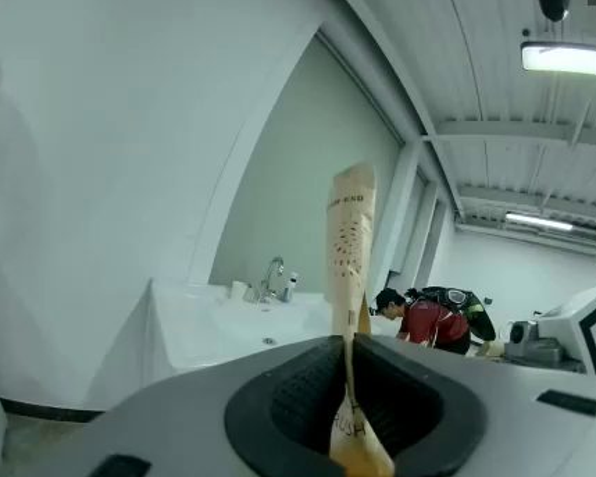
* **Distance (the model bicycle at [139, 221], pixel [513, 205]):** Can't see any model bicycle.
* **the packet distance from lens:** 0.117 metres.
